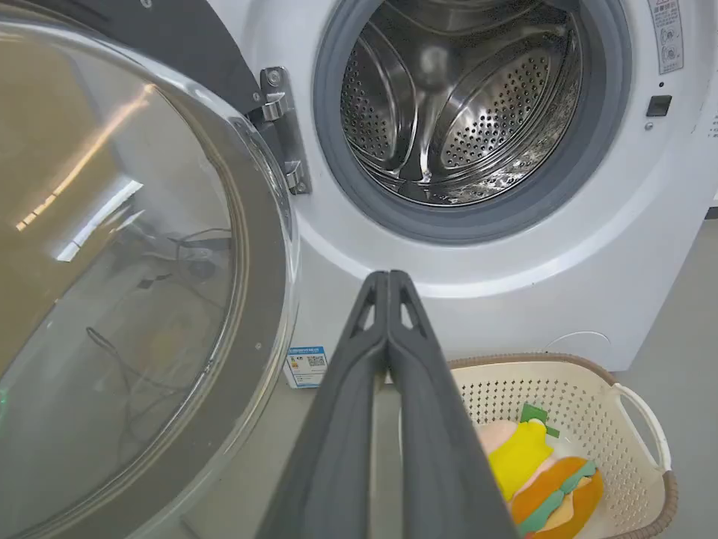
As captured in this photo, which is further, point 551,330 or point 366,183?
point 551,330

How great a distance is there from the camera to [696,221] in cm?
40.9

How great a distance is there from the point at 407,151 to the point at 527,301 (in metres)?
0.433

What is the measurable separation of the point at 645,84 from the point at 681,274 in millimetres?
687

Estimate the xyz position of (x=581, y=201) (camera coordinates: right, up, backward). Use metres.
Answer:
(0.278, 0.085, -0.429)

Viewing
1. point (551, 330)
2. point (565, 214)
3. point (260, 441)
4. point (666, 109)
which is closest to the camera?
point (666, 109)

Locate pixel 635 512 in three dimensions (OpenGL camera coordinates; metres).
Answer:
(0.315, -0.280, -0.381)

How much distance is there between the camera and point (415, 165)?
80.3cm

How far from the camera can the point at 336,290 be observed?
0.521m

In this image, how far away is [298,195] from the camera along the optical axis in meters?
0.455

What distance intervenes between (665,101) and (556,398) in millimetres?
425

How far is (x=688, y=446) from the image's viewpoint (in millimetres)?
508

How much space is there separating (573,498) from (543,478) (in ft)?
0.128

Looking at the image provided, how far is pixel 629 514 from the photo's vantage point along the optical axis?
1.275ft

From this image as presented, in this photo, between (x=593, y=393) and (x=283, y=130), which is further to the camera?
(x=593, y=393)

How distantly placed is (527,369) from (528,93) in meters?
0.449

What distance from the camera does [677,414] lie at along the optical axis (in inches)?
21.60

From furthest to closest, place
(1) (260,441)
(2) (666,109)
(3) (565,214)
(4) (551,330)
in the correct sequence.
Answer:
(1) (260,441)
(4) (551,330)
(3) (565,214)
(2) (666,109)

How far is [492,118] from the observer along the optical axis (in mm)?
642

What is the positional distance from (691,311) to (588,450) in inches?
18.42

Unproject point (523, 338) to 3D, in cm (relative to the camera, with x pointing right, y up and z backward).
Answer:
(25.8, -11.0, -55.5)

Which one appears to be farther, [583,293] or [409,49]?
[409,49]

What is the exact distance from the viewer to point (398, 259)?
50.2 cm
